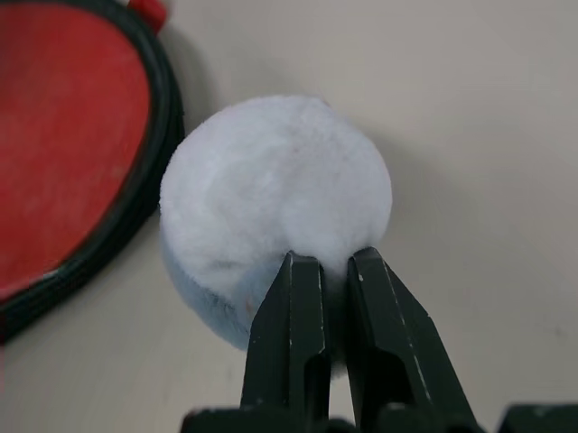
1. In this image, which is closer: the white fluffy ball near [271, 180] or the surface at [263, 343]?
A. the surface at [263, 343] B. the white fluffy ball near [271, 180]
A
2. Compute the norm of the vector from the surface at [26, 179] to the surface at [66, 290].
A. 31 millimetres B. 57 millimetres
B
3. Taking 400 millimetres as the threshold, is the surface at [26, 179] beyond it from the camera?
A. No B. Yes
A
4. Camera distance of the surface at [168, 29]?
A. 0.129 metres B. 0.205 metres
B
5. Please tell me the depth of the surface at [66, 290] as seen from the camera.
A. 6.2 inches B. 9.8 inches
A
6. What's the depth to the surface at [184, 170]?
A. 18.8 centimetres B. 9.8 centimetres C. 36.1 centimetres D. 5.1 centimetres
B
